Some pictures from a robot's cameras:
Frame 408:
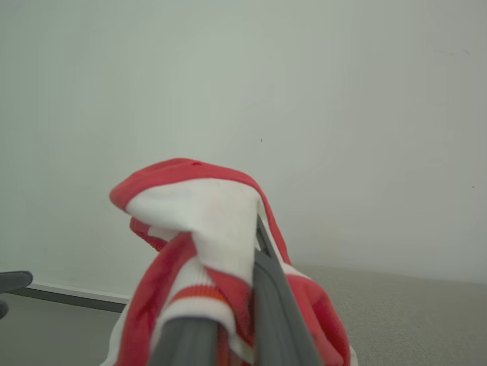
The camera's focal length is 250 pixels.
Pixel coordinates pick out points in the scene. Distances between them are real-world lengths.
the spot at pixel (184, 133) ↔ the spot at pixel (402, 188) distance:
22 in
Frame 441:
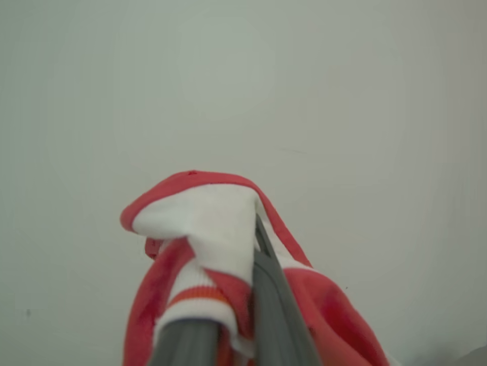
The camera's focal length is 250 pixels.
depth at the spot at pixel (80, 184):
14 in
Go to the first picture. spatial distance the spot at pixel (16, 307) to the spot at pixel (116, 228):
20 in
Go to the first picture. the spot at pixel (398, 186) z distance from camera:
23 in
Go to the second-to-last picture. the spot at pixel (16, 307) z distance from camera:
30 in
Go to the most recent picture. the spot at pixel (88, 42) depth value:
14 in
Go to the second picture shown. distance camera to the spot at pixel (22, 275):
13 in
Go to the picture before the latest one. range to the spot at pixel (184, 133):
24 in
